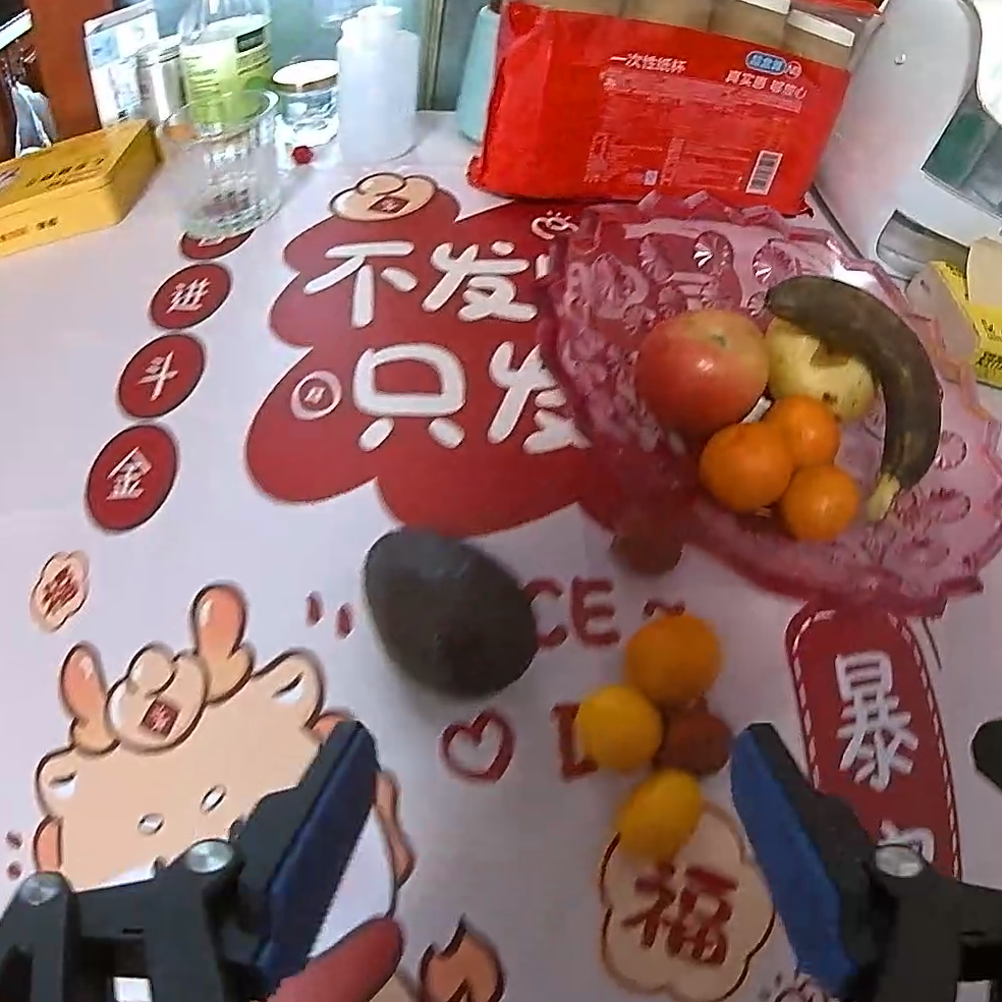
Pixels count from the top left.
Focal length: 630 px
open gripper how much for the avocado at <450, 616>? 7.1cm
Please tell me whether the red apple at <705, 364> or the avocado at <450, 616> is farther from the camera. The red apple
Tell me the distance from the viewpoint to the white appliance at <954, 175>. 33.7cm
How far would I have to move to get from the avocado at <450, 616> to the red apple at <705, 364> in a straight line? 17.1cm
